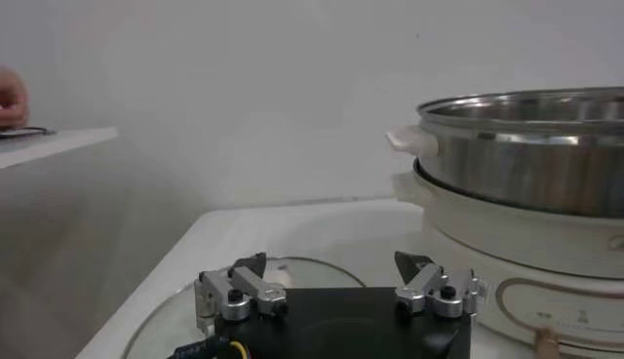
Point to the cover. (312, 276)
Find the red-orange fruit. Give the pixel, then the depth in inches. I'd need a view that shows the red-orange fruit, and this one doesn't.
Please identify which of the point at (280, 250) and the point at (591, 127) is nearest the camera. The point at (591, 127) is closest.
Give me the range from the camera to the point at (328, 67). Maybe 24.7 in.
